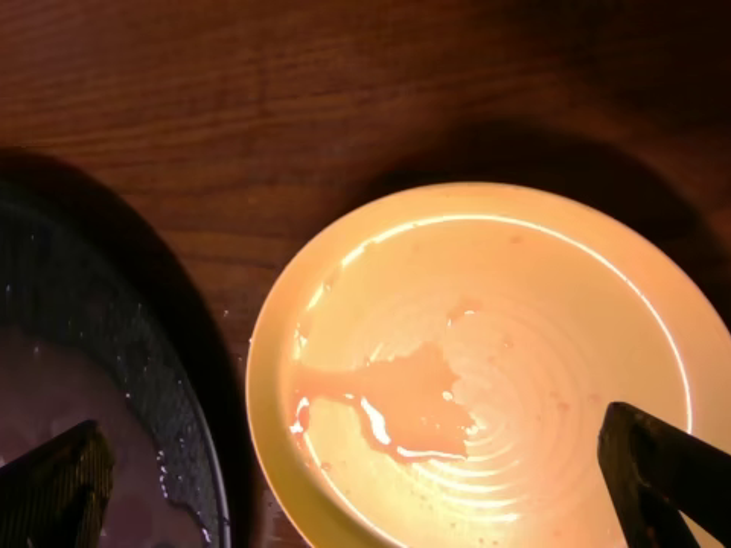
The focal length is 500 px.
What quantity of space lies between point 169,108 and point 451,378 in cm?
18.7

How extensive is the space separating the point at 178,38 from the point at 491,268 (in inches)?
7.23

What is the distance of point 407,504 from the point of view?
22.4cm

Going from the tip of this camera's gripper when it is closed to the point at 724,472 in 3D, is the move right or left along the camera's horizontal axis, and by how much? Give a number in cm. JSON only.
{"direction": "right", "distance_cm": 5.3}

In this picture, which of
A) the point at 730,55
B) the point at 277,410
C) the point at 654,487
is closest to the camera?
the point at 654,487

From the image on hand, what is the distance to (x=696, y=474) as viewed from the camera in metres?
0.072

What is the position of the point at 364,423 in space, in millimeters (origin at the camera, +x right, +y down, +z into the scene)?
(-1, 68, 223)

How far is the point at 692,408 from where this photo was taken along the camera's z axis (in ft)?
0.594

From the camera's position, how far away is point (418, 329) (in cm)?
20.9

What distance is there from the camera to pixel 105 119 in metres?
0.252

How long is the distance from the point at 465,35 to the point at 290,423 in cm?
18.4

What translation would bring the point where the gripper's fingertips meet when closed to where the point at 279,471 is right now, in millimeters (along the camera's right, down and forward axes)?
(-35, 56, 130)

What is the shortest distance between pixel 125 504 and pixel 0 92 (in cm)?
24.8

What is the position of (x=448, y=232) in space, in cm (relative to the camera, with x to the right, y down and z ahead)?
(3.2, -1.6, 19.3)

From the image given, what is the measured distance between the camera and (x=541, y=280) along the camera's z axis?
19.0 centimetres

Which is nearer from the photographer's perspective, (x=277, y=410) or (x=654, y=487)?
(x=654, y=487)

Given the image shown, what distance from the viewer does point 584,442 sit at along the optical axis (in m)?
0.199

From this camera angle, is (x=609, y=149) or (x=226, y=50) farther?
(x=226, y=50)

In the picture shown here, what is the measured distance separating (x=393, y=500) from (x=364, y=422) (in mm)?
38

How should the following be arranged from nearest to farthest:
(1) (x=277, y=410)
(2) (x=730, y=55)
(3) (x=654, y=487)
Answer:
(3) (x=654, y=487) < (2) (x=730, y=55) < (1) (x=277, y=410)

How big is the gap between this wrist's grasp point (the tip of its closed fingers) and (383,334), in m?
0.120

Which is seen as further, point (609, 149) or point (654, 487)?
point (609, 149)

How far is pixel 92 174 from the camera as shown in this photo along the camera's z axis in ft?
0.851

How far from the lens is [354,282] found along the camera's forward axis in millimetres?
209

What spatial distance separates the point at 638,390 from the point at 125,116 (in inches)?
10.44

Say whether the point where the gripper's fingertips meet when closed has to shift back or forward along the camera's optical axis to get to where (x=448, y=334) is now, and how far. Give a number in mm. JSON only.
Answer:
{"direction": "forward", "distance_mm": 112}

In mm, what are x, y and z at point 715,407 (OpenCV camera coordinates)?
(119, 46, 174)
